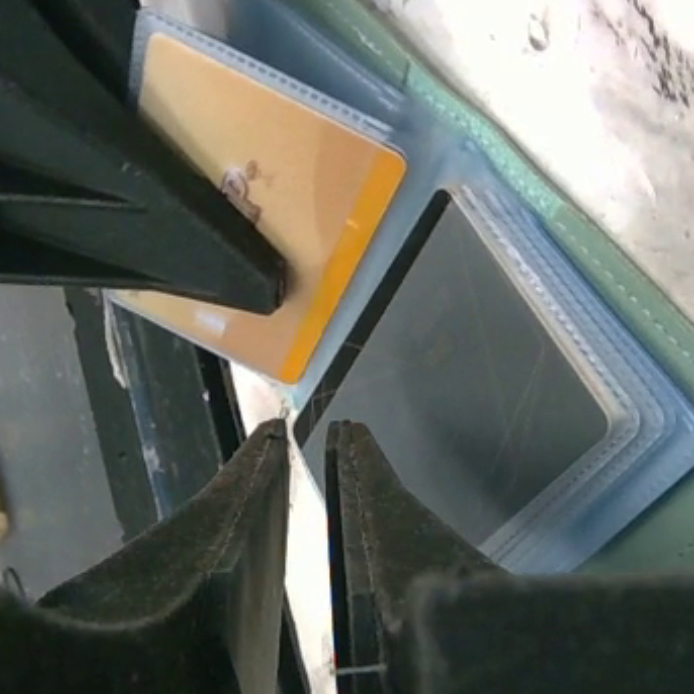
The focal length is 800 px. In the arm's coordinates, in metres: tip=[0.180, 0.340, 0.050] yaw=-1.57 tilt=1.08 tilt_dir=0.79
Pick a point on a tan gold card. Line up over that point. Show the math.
Tan gold card: at (312, 183)
Going straight down, the gripper lands at: (419, 412)
Gap right in the picture ≈ -0.019 m
Gap up in the picture ≈ 0.047 m
Picture right, in the arm's axes = (cos(yaw), sin(yaw)) = (cos(-1.57), sin(-1.57)) = (0.001, -1.000)
Picture up, in the arm's axes = (-sin(yaw), cos(yaw)) = (1.000, 0.001)
Move = gap right × picture right + gap up × picture up = -0.019 × (0.001, -1.000) + 0.047 × (1.000, 0.001) = (0.047, 0.019) m
Target = tip + move = (0.180, 0.340) + (0.047, 0.019) = (0.227, 0.359) m
Length of the move = √(0.047² + 0.019²) = 0.051 m
Lined up before the move (within 0.02 m)? 0.051 ≥ 0.02, so no
